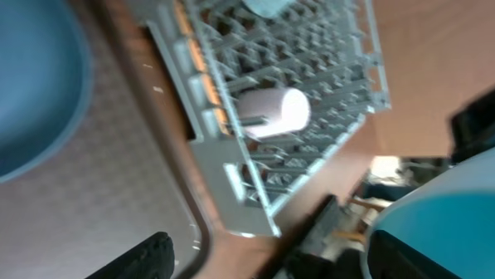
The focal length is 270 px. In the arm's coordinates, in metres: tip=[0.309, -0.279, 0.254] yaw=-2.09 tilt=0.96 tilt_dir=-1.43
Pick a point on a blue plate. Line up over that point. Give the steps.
Blue plate: pixel (45, 56)
Spot straight below the gripper: (73, 193)
Gap right in the picture ≈ -0.031 m
Gap up in the picture ≈ 0.126 m
Picture right, in the arm's axes = (cos(yaw), sin(yaw)) = (cos(-2.09), sin(-2.09)) = (-0.496, -0.868)
Picture up, in the arm's axes = (-sin(yaw), cos(yaw)) = (0.868, -0.496)
Move = gap right × picture right + gap up × picture up = -0.031 × (-0.496, -0.868) + 0.126 × (0.868, -0.496) = (0.125, -0.036) m
Target = tip + move = (0.309, -0.279) + (0.125, -0.036) = (0.434, -0.315) m
Distance to move = √(0.125² + (-0.036)²) = 0.130 m
Lined up to begin with (within 0.02 m)? 0.130 ≥ 0.02, so no
